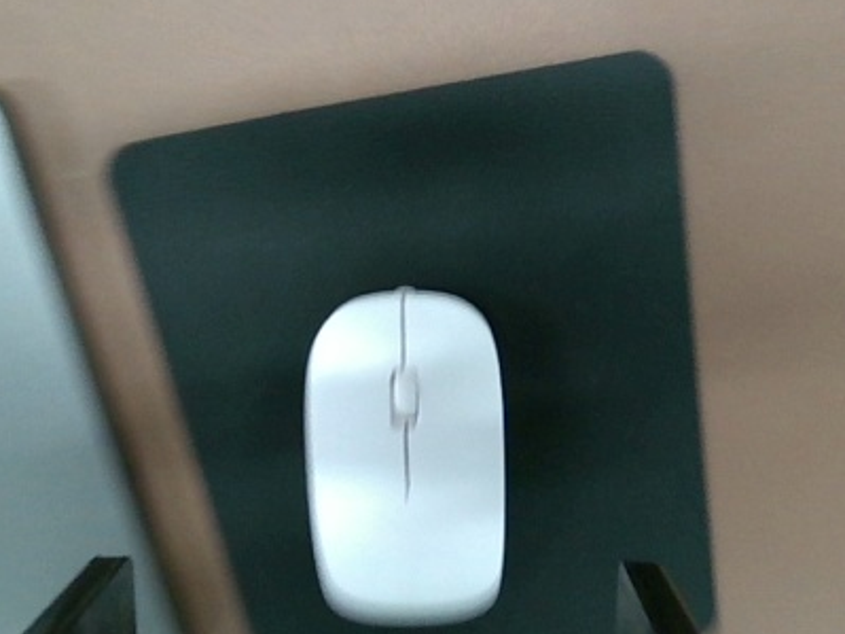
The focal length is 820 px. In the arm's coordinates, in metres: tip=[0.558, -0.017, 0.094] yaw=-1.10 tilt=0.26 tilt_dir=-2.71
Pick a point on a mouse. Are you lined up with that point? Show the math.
Mouse: at (403, 365)
Going straight down, the gripper lands at: (397, 380)
Gap right in the picture ≈ 0.002 m
Gap up in the picture ≈ 0.004 m
Picture right, in the arm's axes = (cos(yaw), sin(yaw)) = (cos(-1.10), sin(-1.10)) = (0.454, -0.891)
Picture up, in the arm's axes = (-sin(yaw), cos(yaw)) = (0.891, 0.454)
Move = gap right × picture right + gap up × picture up = 0.002 × (0.454, -0.891) + 0.004 × (0.891, 0.454) = (0.004, 0.000) m
Goal = tip + move = (0.558, -0.017) + (0.004, 0.000) = (0.562, -0.017) m
Length of the move = √(0.004² + 0.000²) = 0.004 m
Lined up (within 0.02 m)? 0.004 < 0.02, so yes
